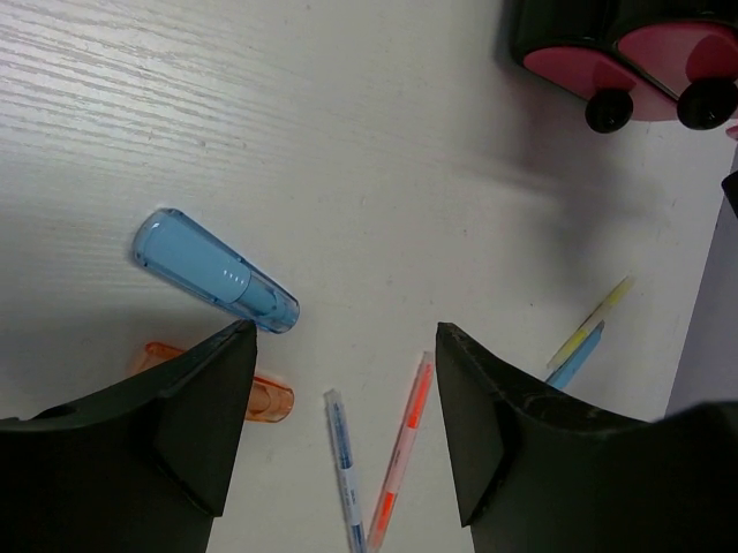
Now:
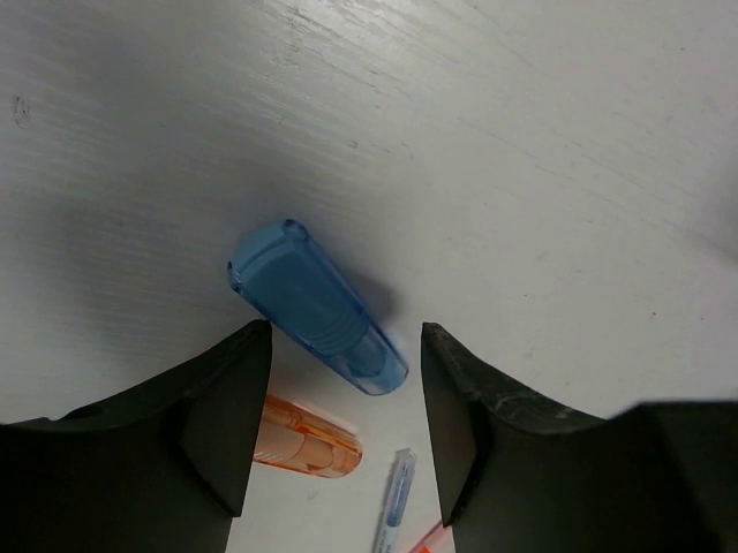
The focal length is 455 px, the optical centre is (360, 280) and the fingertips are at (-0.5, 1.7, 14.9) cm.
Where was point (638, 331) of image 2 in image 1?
[460, 246]
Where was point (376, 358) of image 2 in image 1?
[268, 298]
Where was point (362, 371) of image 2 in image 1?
[261, 311]
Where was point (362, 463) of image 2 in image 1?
[297, 403]
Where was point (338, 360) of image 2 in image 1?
[237, 304]
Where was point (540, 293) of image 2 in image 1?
[373, 229]
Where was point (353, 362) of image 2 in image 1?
[250, 304]
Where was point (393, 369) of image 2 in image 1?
[287, 305]
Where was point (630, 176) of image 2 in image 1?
[394, 133]
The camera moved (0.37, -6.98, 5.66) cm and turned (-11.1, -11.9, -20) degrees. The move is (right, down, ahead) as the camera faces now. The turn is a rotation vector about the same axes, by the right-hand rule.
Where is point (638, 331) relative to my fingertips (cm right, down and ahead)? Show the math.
Match in image 1: (460, 246)
Lens distortion: small
Without the rotation = (460, 246) rotated by (11.1, 11.9, 20) degrees = (591, 209)
Shift in y = 209 - 331 = -122 px
Pixels from centre = 209 - 280 = -71 px
Depth = (focal length * move down - pixels from centre * move ahead) / shift = (455 * (-6.98) - (-71) * 5.66) / (-122) = (-3175.9 - (-401.86)) / (-122) = -2774.04 / (-122) = 22.7 cm
Right of the camera ≈ 14.0 cm
Down from the camera ≈ 2.6 cm
Offset = (right, down, depth) - fingertips = (14.0, 2.6, 22.7) - (-0.5, 1.7, 14.9) = (14.5, 0.9, 7.8) cm
Between the fingers? no
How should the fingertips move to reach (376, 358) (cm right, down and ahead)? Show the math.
Match in image 1: (268, 298)
Lens distortion: small
Without the rotation = (268, 298) rotated by (11.1, 11.9, 20) degrees = (376, 195)
Shift in y = 195 - 358 = -163 px
Pixels from centre = 195 - 280 = -85 px
Depth = (focal length * move down - pixels from centre * move ahead) / shift = (455 * (-6.98) - (-85) * 5.66) / (-163) = (-3175.9 - (-481.1)) / (-163) = -2694.8 / (-163) = 16.5 cm
Right of the camera = (x - centre x) * depth / focal length = (376 - 360) * 16.5 / 455 = 0.6 cm
Down from the camera = (y - centre y) * depth / focal length = (358 - 280) * 16.5 / 455 = 2.8 cm
Offset = (right, down, depth) - fingertips = (0.6, 2.8, 16.5) - (-0.5, 1.7, 14.9) = (1.1, 1.1, 1.6) cm
Between the fingers? no
